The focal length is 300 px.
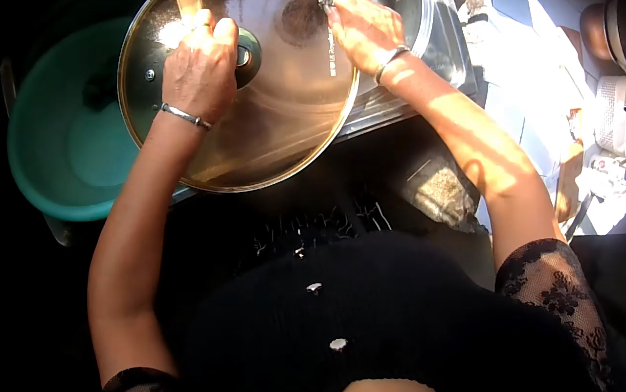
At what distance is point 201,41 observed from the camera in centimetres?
24.4

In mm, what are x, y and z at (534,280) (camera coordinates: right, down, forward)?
(166, 66, 176)

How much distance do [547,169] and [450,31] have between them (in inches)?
17.03

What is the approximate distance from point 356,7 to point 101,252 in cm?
36.3

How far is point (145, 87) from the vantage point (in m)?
0.342

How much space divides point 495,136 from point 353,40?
7.40 inches

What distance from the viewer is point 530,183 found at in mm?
240

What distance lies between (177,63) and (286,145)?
176 millimetres

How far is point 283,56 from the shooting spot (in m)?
0.490

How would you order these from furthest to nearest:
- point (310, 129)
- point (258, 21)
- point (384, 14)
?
point (258, 21), point (310, 129), point (384, 14)

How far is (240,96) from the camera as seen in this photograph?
1.241ft

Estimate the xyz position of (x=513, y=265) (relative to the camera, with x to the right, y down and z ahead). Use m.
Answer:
(0.165, 0.060, 0.206)

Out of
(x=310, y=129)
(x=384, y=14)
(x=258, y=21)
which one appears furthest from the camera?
(x=258, y=21)

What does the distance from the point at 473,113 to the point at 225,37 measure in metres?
0.266

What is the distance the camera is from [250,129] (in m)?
0.378

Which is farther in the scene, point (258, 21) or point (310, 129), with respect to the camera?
point (258, 21)

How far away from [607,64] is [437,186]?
1.932 feet

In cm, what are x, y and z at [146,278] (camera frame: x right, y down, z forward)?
(-15.9, 7.7, 24.5)

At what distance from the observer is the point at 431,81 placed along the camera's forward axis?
0.293 m

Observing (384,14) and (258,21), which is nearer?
(384,14)

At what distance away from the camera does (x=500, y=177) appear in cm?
26.5

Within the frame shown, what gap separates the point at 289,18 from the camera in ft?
1.590
